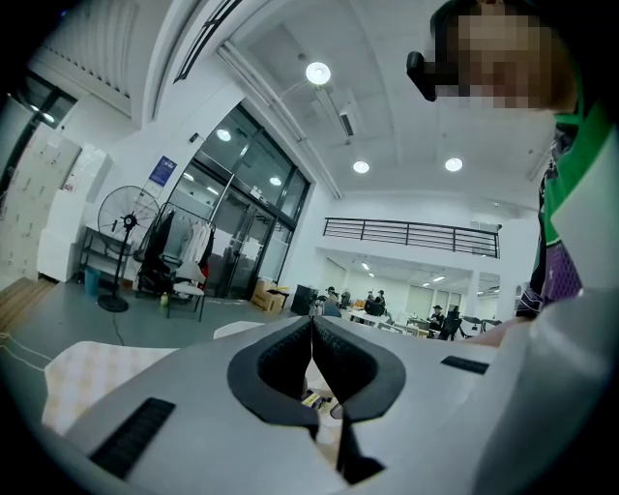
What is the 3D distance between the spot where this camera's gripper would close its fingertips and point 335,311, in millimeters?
2744

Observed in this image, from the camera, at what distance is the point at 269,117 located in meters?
3.20

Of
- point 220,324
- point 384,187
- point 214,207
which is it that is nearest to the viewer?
point 220,324

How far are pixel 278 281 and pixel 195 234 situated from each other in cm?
334.3

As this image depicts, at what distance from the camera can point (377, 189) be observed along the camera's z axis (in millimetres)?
5979

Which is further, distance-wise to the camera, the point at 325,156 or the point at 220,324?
the point at 325,156

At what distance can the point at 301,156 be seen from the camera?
179.30 inches

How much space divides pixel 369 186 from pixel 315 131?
11.101ft

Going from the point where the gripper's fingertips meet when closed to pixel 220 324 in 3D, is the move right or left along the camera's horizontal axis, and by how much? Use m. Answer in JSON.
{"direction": "left", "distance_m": 1.547}

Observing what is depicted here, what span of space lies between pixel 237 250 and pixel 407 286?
833.8 centimetres

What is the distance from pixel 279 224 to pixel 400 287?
7.21 m

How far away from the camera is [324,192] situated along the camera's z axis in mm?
6267

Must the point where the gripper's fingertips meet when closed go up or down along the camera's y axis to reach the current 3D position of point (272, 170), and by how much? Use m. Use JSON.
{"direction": "up", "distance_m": 2.433}

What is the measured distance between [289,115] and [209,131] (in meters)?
2.18

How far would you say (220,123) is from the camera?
2570mm

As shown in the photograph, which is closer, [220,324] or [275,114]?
[220,324]

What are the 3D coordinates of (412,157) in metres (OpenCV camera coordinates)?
(3.752, -3.242, 4.224)

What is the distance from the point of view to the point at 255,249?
13.413 feet

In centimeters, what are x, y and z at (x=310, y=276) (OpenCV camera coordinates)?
(4.7, 139.0, 633.4)

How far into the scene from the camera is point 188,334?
55.70 inches

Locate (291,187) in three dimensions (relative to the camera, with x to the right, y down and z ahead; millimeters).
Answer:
(-669, -2146, 5123)

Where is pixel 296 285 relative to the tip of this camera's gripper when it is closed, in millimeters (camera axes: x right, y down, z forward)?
(-528, 1506, 5408)

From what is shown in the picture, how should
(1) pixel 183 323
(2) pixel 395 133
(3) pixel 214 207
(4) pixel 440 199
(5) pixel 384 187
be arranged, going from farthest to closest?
(5) pixel 384 187
(4) pixel 440 199
(2) pixel 395 133
(3) pixel 214 207
(1) pixel 183 323

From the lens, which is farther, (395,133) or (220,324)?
(395,133)

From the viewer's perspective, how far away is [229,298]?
139.65 inches

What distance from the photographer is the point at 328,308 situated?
8.150ft

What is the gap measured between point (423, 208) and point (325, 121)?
4722 millimetres
